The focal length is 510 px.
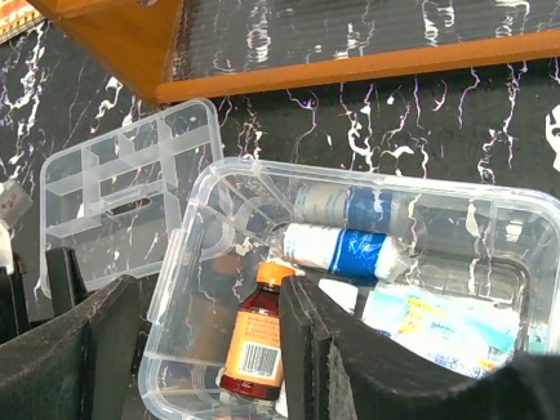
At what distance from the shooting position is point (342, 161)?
0.432 m

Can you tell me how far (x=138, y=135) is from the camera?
485 mm

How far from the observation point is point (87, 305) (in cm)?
11.0

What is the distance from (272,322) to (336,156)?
154mm

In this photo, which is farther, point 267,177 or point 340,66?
point 340,66

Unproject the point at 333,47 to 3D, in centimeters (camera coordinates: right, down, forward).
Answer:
(4.8, -14.7, 47.0)

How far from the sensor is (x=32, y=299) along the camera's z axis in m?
0.498

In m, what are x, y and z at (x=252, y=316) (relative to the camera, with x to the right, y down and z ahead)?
(-0.021, 0.078, 0.368)

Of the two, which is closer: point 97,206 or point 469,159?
point 469,159

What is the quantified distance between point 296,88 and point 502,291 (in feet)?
0.798

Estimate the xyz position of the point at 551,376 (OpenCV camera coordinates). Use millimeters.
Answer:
(18, 11, 36)

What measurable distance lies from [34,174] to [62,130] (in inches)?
2.32

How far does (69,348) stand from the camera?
0.084 metres

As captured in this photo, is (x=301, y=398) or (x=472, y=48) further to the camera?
(x=472, y=48)

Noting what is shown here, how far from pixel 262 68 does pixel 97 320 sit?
41.9 cm

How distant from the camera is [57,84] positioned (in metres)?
0.582

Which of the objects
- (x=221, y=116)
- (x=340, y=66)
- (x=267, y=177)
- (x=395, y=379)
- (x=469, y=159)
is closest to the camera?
(x=395, y=379)

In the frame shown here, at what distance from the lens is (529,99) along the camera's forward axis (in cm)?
39.8

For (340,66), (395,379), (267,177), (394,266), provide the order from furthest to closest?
1. (340,66)
2. (394,266)
3. (267,177)
4. (395,379)

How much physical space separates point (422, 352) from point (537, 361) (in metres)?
0.311

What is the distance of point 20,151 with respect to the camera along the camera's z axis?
57.1 cm

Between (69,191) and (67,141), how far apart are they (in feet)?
0.210

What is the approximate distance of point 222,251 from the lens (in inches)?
14.33
